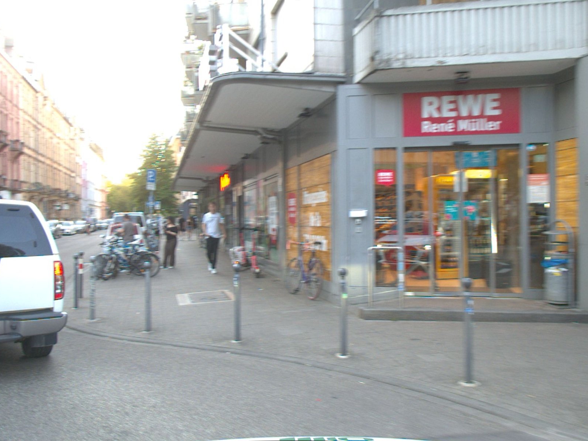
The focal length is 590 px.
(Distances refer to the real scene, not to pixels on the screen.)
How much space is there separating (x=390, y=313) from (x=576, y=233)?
9.11 feet

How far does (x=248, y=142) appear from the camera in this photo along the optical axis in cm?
1678

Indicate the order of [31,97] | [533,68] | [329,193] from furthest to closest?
[31,97]
[329,193]
[533,68]

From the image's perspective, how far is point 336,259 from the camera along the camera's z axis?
32.7 ft

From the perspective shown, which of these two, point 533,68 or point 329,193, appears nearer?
point 533,68

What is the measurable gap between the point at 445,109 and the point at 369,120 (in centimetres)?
121

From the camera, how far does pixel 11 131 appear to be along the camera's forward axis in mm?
56621

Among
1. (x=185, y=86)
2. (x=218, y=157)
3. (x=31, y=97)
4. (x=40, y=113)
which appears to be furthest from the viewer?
(x=40, y=113)

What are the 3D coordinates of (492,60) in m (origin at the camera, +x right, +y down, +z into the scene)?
(2.86, -2.20, 8.52)

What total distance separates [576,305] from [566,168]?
1.96 meters

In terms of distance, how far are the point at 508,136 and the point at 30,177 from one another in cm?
6373

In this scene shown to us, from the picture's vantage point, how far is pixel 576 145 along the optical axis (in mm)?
8628

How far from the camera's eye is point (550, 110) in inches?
357

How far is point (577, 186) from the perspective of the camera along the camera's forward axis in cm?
864

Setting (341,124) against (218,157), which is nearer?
(341,124)

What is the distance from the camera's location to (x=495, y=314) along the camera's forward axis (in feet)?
26.8

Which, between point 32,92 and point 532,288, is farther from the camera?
point 32,92

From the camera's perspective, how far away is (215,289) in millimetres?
12425

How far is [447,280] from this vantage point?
1178 centimetres

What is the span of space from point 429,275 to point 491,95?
2.93m

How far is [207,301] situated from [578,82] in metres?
6.90

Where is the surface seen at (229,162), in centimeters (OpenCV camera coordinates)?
(-246, -210, 2254)

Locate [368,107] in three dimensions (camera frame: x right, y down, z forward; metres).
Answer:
(1.21, -1.75, 9.62)
